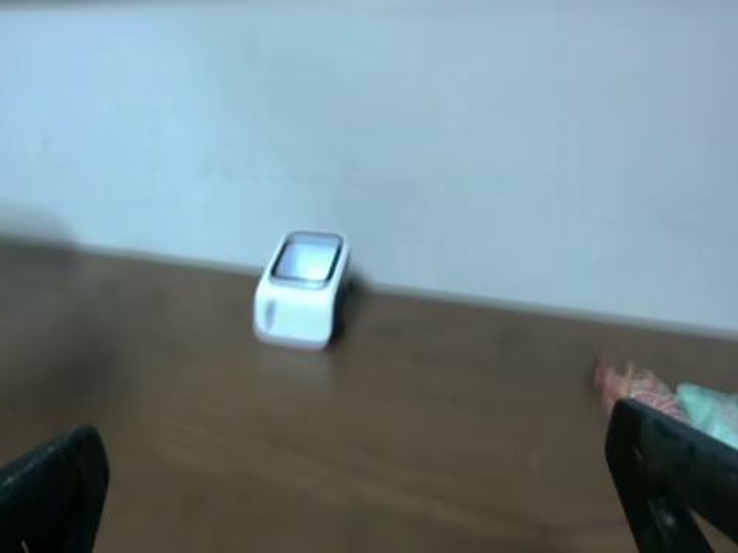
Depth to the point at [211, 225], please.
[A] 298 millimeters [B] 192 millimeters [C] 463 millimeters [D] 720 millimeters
[D]
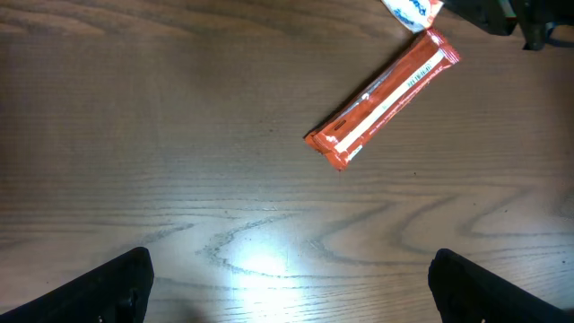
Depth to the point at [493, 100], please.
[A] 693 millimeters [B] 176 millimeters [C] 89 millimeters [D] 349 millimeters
[D]
